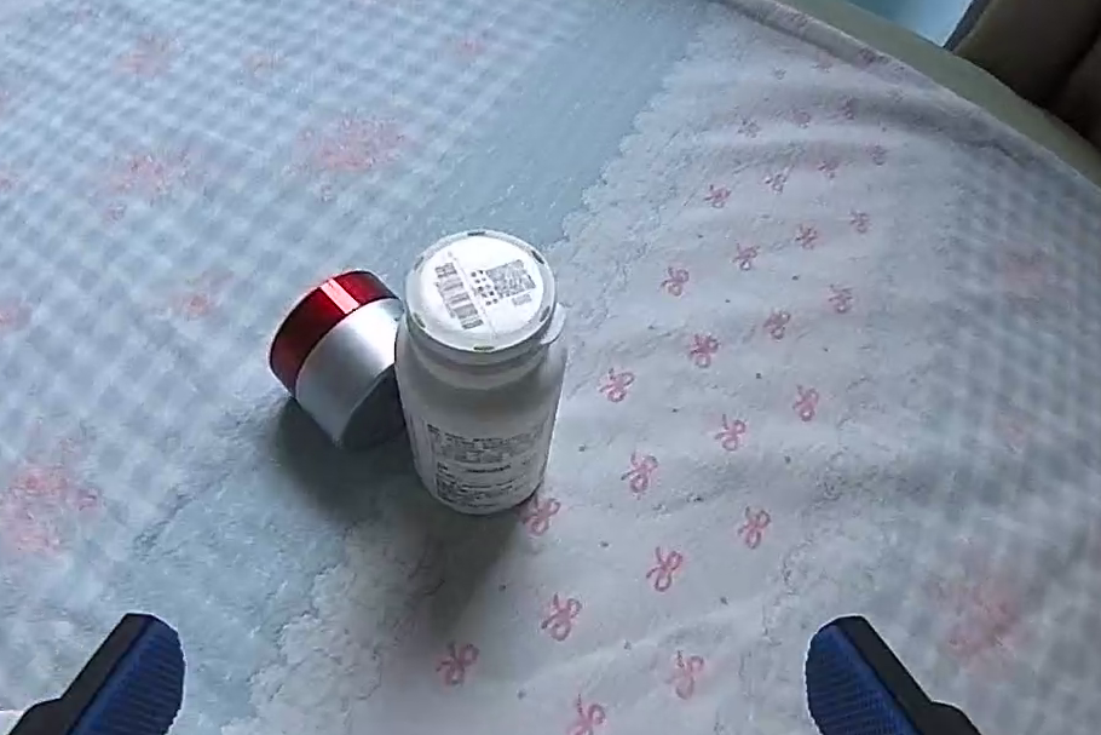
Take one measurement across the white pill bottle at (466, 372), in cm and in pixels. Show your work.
Actual size: about 4.7 cm
Edges: (396, 372), (564, 372)
Size in the image = 564 - 396 = 168 px
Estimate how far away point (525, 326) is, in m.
0.182
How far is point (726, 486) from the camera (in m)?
0.270
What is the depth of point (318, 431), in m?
0.278
